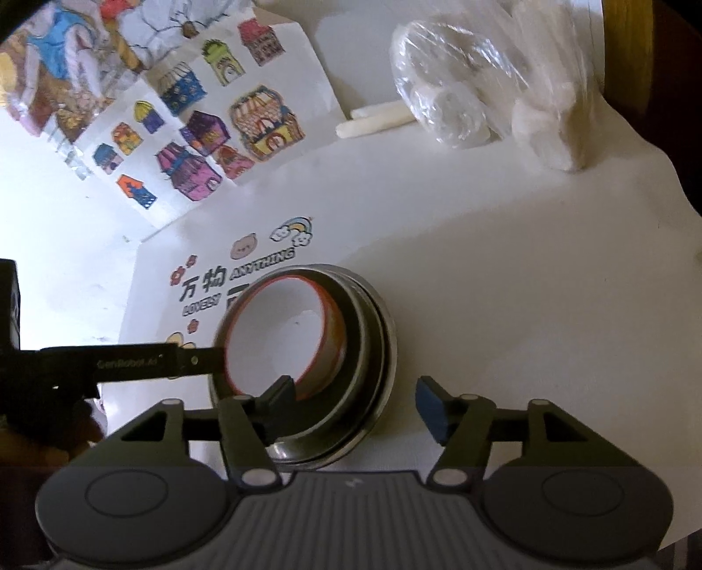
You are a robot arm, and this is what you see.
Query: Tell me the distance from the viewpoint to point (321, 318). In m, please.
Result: It's 0.183m away.
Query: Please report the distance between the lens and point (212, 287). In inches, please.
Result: Depth: 14.6in.
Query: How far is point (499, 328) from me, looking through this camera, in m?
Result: Depth: 0.219m.
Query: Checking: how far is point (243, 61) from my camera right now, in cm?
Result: Estimated at 28.6cm.
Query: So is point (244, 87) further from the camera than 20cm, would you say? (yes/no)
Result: Yes
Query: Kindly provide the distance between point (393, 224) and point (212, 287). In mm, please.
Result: Around 228mm.
